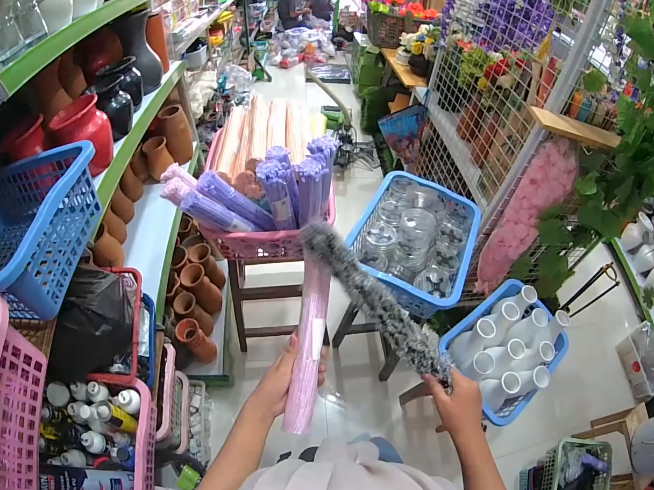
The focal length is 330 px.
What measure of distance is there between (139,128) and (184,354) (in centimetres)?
89.5

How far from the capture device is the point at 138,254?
37.64 inches

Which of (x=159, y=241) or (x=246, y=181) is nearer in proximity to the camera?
(x=246, y=181)

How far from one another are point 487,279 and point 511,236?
0.660ft

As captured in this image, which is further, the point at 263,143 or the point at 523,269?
the point at 523,269

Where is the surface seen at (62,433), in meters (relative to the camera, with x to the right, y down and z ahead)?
(-0.583, 0.392, 0.451)

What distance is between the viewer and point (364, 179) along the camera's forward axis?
2244 millimetres

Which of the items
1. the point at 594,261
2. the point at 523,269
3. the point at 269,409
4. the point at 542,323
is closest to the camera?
the point at 269,409

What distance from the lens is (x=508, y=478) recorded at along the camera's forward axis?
1.165 metres

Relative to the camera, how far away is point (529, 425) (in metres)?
1.321

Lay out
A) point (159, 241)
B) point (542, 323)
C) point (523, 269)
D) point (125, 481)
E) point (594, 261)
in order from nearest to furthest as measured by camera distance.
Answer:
point (125, 481) → point (542, 323) → point (159, 241) → point (523, 269) → point (594, 261)

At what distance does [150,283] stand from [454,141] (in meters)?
1.316

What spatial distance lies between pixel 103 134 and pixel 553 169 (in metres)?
1.104

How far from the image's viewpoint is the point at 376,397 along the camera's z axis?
4.332 feet

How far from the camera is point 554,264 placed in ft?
4.411

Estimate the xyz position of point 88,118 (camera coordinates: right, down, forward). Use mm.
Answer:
(-487, -270, 507)

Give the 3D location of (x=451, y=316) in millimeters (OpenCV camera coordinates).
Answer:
(641, 364, 1581)

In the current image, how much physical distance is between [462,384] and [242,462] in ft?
1.117

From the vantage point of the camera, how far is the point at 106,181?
590 millimetres

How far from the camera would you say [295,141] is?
2.502ft

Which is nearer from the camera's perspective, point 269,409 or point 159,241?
point 269,409

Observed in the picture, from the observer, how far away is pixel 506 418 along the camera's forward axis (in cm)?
70.2

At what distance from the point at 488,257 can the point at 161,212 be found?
1.132 m
